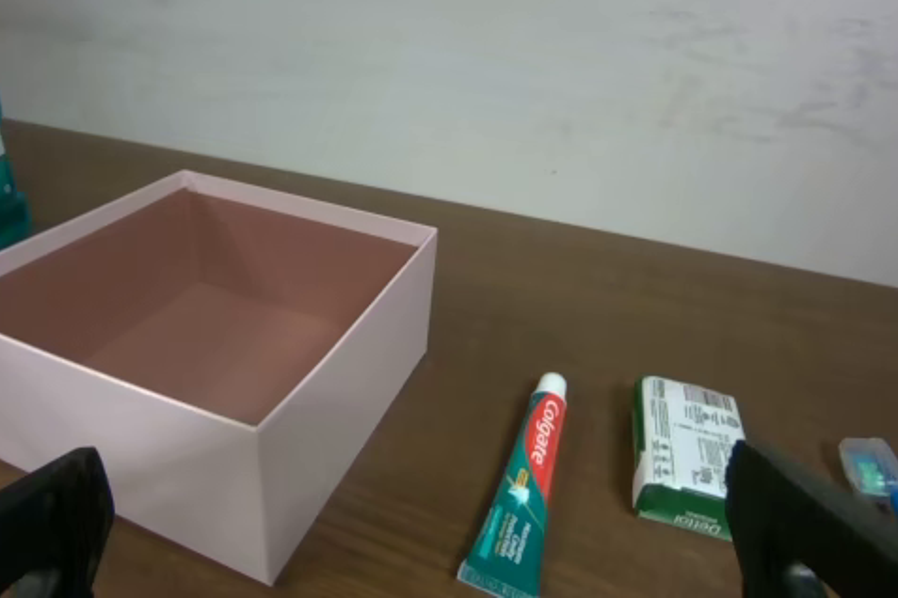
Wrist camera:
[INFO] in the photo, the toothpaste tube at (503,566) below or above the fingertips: below
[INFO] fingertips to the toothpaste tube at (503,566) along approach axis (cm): 11.3
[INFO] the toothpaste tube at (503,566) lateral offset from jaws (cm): right 4.3
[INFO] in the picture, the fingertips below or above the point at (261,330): below
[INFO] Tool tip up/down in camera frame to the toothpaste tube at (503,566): down
